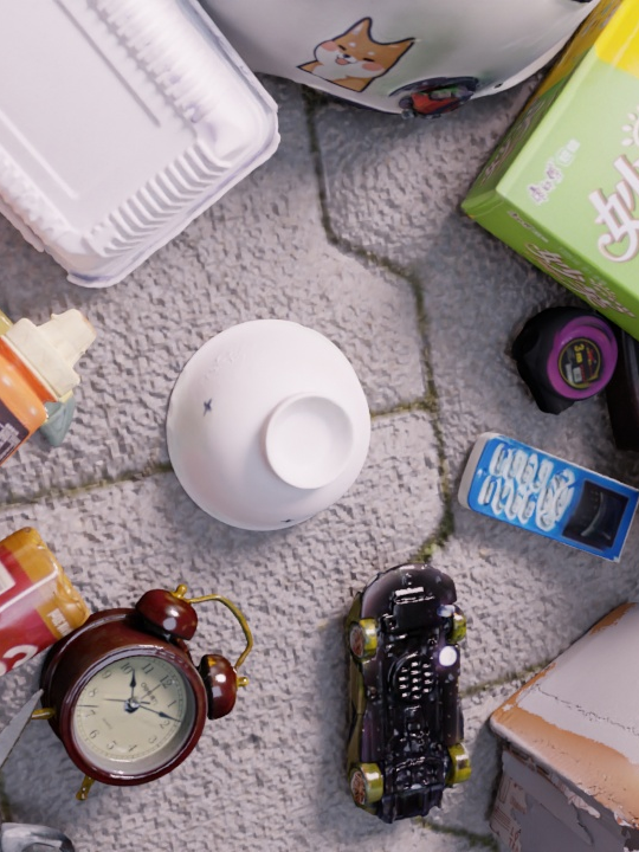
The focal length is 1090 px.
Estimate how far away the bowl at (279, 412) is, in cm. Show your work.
Edge pixels: (268, 319), (268, 531)
Actual size ~ 11.2 cm
Size in the image = 531 - 319 = 212 px
Depth = focal length * actual size / size in the image = 1090 * 11.2 / 212 = 57.6 cm
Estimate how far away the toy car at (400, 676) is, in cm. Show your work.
Edge pixels: (401, 565), (410, 818)
Actual size ~ 14.8 cm
Size in the image = sqrt((410 - 401)**2 + (818 - 565)**2) = 253 px
Depth = focal length * actual size / size in the image = 1090 * 14.8 / 253 = 63.8 cm
